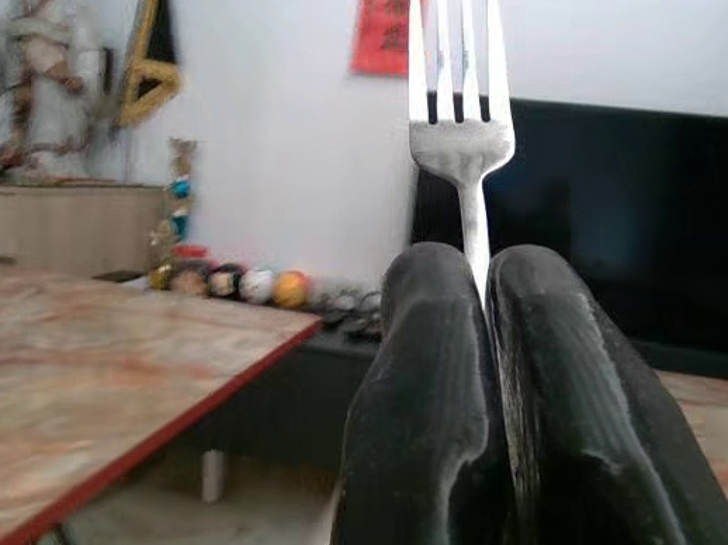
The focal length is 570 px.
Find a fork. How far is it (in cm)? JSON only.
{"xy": [461, 152], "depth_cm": 12.4}
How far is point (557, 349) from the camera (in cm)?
6.6
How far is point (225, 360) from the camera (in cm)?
76.6
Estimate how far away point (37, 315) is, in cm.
87.7
